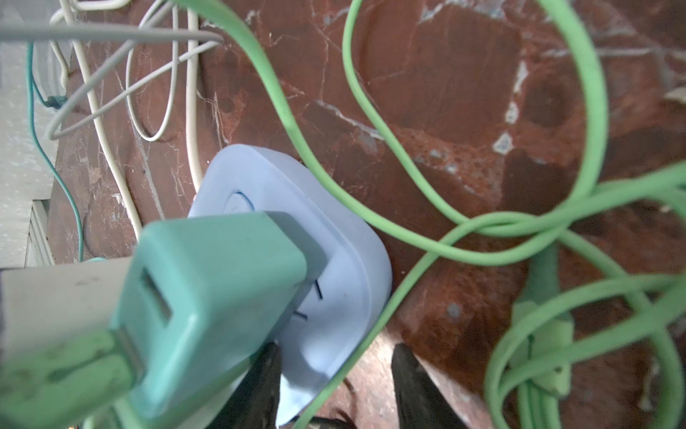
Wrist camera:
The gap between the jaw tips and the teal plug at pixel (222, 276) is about 0.063 metres.
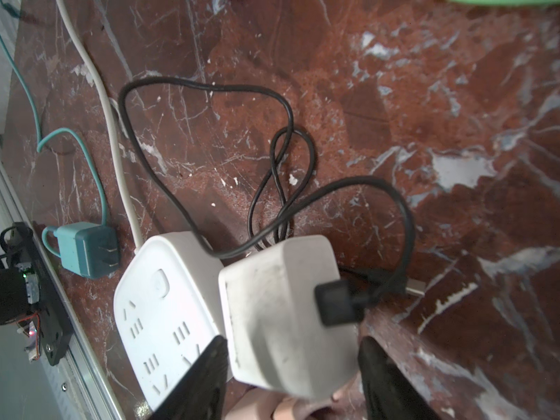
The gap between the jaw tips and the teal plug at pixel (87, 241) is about 0.208 metres.
